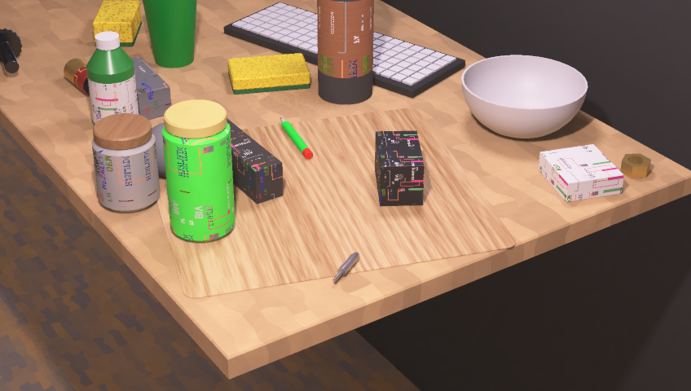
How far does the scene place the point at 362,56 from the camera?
1.62m

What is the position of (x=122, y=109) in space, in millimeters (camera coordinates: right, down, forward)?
(-287, -111, 1545)

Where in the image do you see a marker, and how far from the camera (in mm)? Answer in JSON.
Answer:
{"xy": [297, 139], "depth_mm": 1534}

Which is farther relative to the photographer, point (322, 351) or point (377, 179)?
point (322, 351)

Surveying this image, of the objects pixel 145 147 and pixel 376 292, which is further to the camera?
pixel 145 147

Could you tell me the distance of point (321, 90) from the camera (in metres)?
1.65

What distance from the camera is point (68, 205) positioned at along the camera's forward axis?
3068 millimetres

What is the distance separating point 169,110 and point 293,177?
22.2 cm

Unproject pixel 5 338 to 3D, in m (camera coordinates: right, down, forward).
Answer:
(-0.736, 0.309, 2.596)

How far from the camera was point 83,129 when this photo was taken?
62.19 inches

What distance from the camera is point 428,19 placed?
2057 millimetres

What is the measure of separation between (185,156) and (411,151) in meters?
0.28

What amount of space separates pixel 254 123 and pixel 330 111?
107mm

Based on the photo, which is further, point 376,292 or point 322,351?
point 322,351

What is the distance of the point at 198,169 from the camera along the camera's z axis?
1292 mm

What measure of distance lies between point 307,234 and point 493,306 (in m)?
0.85

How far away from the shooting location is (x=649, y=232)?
1.74 meters

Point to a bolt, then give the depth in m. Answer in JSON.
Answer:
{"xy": [10, 50], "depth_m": 1.720}

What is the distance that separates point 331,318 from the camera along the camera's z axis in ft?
4.04
